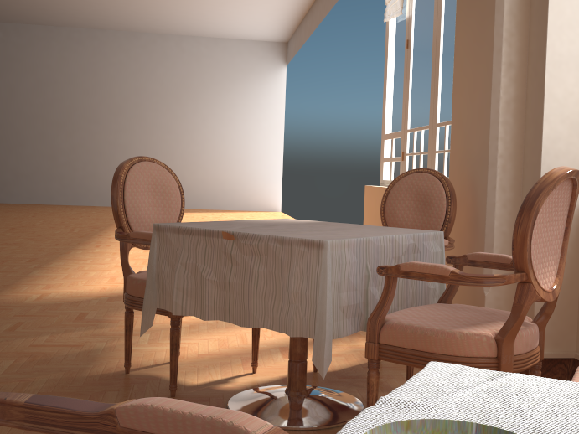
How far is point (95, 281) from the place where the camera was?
5829 millimetres

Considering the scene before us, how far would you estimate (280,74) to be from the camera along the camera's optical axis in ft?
57.3

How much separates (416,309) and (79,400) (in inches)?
70.1

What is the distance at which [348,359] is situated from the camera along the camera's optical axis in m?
3.57

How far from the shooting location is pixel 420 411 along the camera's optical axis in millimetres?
618

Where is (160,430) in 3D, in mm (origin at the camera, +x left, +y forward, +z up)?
(133, 786, -220)

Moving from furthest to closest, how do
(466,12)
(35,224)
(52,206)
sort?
1. (52,206)
2. (35,224)
3. (466,12)

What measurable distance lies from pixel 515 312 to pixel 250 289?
0.84 meters

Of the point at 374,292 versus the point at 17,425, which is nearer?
the point at 17,425

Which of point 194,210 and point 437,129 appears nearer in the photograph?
point 437,129

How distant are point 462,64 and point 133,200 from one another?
173 centimetres

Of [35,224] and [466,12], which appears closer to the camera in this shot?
[466,12]

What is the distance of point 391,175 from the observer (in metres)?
6.98

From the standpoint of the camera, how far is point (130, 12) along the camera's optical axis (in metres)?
14.9

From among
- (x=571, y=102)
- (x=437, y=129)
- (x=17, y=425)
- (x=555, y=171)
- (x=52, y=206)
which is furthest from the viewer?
(x=52, y=206)

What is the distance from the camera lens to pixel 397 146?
22.4 ft

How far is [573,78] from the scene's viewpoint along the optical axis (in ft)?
10.1

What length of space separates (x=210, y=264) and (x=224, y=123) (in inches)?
593

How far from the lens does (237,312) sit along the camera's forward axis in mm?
2468

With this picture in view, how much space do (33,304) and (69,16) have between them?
40.1 ft

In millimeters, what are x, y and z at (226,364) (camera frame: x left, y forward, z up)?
(283, 3417, -670)

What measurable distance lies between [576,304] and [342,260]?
4.52 feet

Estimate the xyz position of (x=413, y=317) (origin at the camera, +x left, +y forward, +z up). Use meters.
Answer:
(-0.40, 2.36, -0.32)
